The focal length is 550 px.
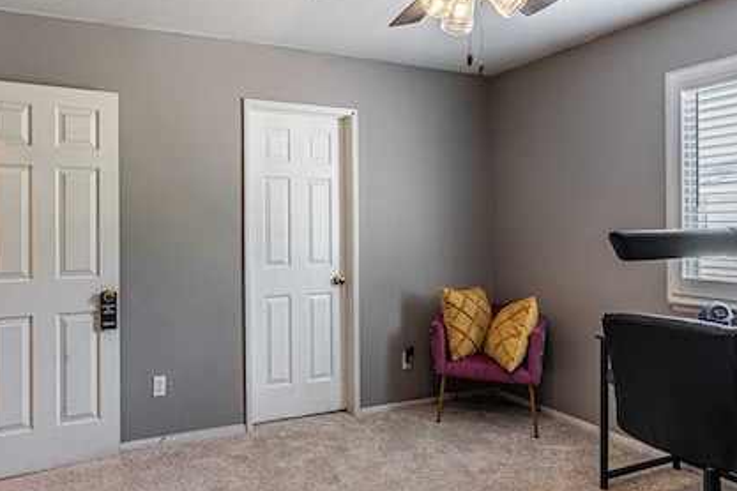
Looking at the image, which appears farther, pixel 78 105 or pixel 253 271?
pixel 253 271

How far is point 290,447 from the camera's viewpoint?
3.16 metres

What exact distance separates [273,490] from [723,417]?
1863mm

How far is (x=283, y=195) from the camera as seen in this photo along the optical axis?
11.7ft

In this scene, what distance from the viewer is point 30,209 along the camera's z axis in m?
2.66

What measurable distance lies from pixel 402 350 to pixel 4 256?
2579 mm

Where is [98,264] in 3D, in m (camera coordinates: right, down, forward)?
(-1.49, 0.10, 2.84)

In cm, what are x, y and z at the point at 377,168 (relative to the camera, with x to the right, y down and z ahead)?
(5, -55, 386)

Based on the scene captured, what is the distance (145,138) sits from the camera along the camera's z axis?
9.90 ft

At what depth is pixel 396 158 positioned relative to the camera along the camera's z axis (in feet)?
12.9

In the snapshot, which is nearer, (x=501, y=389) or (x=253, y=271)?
(x=253, y=271)

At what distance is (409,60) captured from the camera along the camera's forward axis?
3837 mm

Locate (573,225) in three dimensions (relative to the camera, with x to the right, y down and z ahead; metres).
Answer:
(1.30, -0.14, 3.70)

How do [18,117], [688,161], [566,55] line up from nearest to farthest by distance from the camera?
[18,117]
[688,161]
[566,55]

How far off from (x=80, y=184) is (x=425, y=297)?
96.2 inches

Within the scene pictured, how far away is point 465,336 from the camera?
370 centimetres

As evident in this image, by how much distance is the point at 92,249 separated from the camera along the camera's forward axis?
282cm

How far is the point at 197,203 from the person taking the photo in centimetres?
319

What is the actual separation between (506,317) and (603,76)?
1.59 metres

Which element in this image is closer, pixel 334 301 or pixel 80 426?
pixel 80 426

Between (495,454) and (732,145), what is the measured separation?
1996 mm

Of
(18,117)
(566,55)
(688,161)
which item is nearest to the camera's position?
(18,117)

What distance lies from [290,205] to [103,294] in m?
1.31
